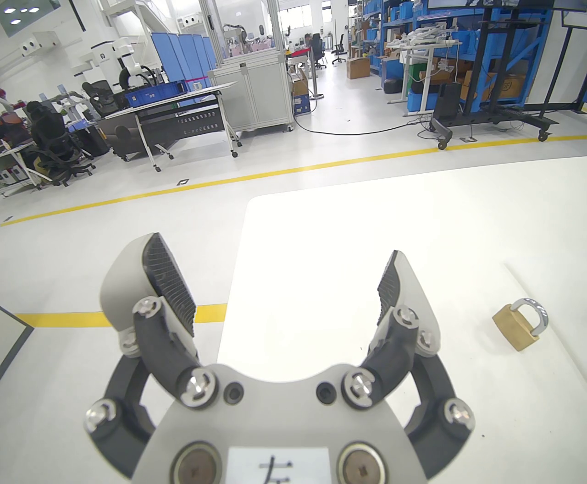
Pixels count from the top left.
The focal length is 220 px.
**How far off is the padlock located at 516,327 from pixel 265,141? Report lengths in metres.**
approximately 3.00m

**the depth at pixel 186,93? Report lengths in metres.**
approximately 2.30m

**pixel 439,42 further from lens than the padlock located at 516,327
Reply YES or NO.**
YES

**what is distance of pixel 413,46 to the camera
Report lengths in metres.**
approximately 2.29m

